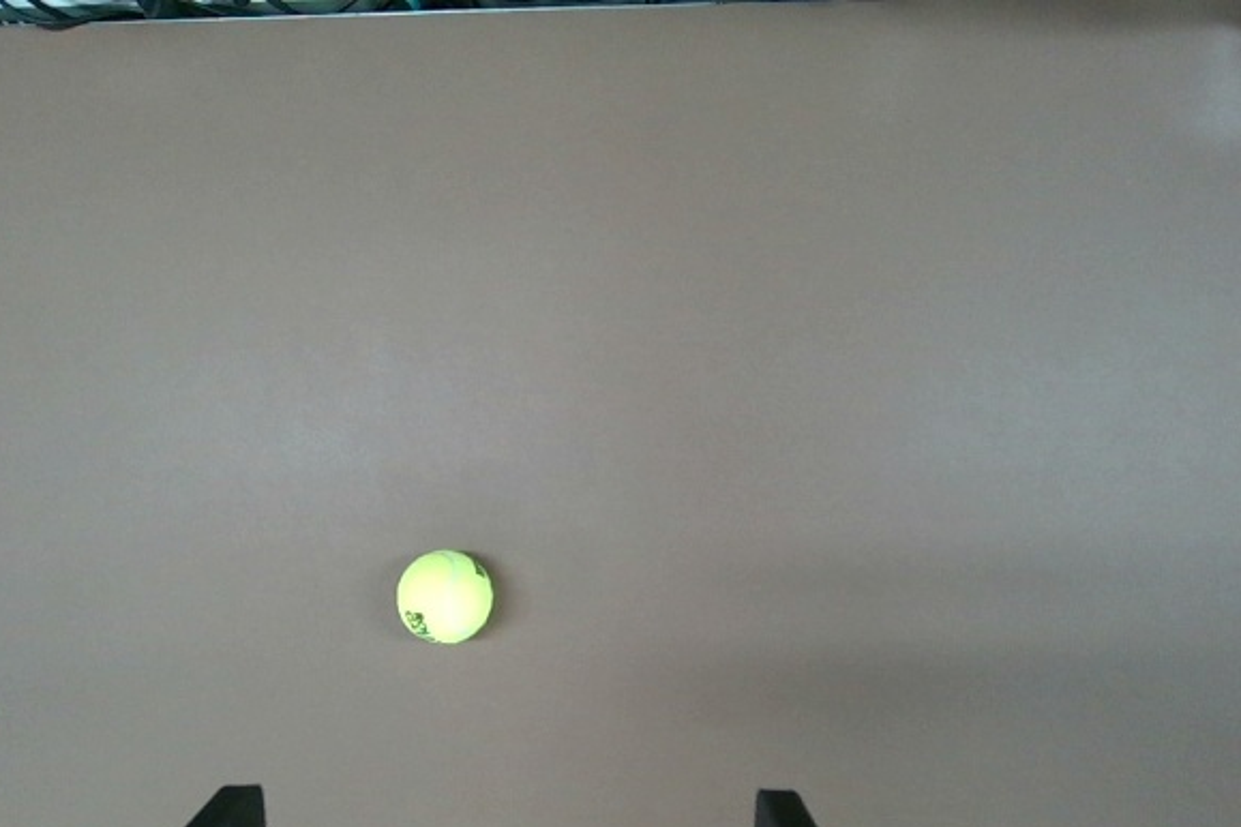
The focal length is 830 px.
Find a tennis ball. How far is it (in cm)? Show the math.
Position in the image: (442, 588)
Edge pixels: (397, 596), (491, 596)
Apparent size = 491 - 397 = 94 px
Physical size ≈ 6.7 cm
Distance = focal length * physical size / apparent size = 830 * 6.7 / 94 = 59.2 cm
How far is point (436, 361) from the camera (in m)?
0.63
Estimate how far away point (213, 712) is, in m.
0.66
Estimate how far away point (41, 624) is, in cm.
66.0
